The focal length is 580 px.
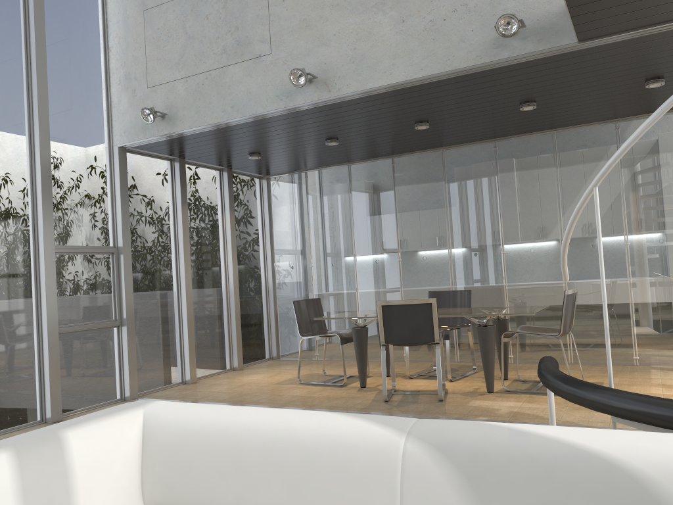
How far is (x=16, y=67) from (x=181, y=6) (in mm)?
1643

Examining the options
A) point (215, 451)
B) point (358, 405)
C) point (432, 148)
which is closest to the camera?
point (215, 451)

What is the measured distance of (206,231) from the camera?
7.52 meters

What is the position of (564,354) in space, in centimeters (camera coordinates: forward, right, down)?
(515, 201, 90)

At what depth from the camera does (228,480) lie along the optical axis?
1.96 metres

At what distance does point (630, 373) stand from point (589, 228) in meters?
1.63

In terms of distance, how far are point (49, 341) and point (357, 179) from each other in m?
4.32

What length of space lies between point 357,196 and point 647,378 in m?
4.08

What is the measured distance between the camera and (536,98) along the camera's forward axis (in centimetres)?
538

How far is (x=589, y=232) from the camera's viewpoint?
21.5ft

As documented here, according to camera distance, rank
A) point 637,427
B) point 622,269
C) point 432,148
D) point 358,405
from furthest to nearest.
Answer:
point 432,148
point 622,269
point 358,405
point 637,427

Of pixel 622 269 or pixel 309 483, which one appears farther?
pixel 622 269

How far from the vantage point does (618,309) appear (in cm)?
641

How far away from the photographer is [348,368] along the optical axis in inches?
288

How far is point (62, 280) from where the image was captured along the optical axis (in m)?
5.61

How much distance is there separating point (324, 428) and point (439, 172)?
5910 mm

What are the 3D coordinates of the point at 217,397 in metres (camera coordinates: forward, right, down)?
(6.00, -1.22, 1.49)

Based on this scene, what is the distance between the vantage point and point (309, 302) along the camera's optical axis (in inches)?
269

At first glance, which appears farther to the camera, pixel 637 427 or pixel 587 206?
pixel 587 206

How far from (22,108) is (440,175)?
4.70 meters

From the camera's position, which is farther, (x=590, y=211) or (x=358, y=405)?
(x=590, y=211)

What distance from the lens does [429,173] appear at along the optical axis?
7.46 m

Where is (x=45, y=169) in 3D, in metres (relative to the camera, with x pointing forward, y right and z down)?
(5.41, -2.70, -0.77)
